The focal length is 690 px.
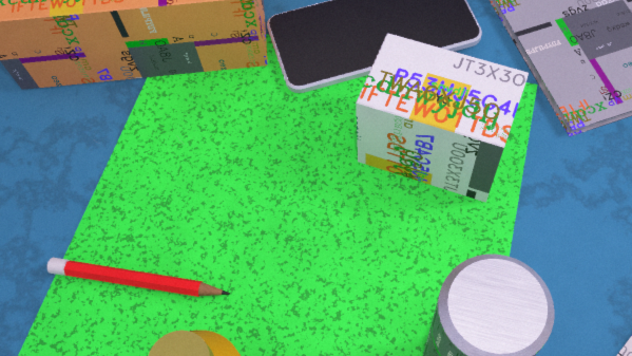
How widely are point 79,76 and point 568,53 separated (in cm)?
37.6

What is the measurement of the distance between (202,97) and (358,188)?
144 millimetres

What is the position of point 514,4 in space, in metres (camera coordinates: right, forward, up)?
(0.159, 0.552, 0.139)

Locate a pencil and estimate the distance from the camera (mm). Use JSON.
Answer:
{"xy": [132, 278], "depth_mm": 460}

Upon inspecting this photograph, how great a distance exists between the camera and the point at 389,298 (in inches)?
17.71

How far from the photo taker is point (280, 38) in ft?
1.806

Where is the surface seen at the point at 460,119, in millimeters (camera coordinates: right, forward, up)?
(89, 424, 36)

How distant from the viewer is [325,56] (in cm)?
53.9

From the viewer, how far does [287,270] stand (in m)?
0.465

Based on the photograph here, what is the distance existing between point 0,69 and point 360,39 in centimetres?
28.6

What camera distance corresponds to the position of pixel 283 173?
0.501 m

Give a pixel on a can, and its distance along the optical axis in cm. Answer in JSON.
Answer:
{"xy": [484, 332], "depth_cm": 30.0}

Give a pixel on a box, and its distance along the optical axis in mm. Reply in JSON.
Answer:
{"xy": [120, 11], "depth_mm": 486}

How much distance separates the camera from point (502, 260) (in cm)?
31.6

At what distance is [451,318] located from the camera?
0.999 ft

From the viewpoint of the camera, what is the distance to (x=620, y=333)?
0.428 metres
